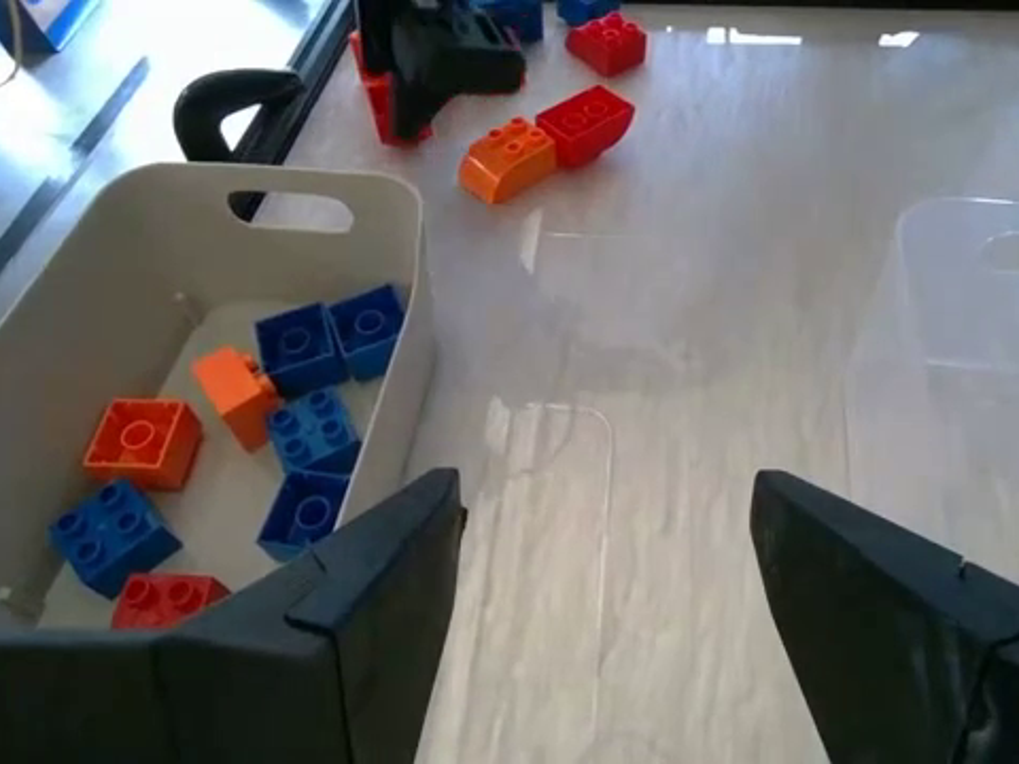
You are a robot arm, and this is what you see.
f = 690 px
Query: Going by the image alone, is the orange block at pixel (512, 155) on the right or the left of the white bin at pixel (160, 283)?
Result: right
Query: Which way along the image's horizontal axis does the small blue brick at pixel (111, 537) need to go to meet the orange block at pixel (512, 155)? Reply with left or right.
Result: right
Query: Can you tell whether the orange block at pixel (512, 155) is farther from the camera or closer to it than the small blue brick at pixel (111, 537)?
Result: farther
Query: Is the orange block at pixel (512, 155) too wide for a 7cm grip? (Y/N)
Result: N.
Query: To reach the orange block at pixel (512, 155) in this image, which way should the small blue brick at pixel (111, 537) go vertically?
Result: up
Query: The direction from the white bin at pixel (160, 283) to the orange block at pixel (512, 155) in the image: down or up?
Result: up
